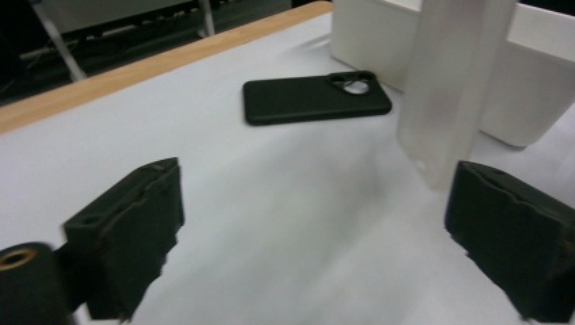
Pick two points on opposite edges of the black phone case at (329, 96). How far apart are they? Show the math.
Actual span ≈ 15.8 cm
Opposite edges: (245, 104), (383, 91)
Span in the image = sqrt((383 - 245)^2 + (104 - 91)^2) = 139 px
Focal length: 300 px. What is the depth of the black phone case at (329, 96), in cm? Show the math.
Depth = focal length * actual span / span in the image = 300 * 15.8 / 139 = 34.1 cm
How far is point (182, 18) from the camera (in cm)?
201.8
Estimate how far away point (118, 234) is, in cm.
6.2
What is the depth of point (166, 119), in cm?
31.9
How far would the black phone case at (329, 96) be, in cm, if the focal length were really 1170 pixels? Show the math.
Depth = focal length * actual span / span in the image = 1170 * 15.8 / 139 = 133.0 cm
